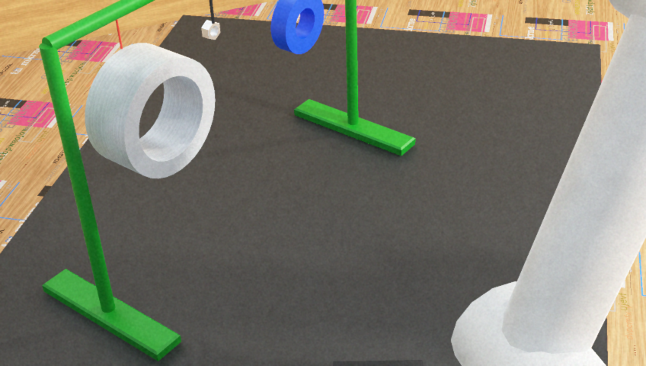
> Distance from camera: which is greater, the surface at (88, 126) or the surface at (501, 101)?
The surface at (501, 101), by depth.
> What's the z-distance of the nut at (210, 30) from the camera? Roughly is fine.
That's 0.87 m.
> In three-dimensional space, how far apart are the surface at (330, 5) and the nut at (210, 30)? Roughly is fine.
My estimate is 2.24 m.
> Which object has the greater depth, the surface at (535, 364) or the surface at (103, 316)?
The surface at (103, 316), it's more distant.
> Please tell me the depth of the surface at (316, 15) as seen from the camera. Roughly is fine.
Around 0.97 m.
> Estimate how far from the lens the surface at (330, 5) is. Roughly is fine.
3.06 m, roughly.
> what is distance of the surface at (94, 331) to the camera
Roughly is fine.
I'd say 0.88 m.
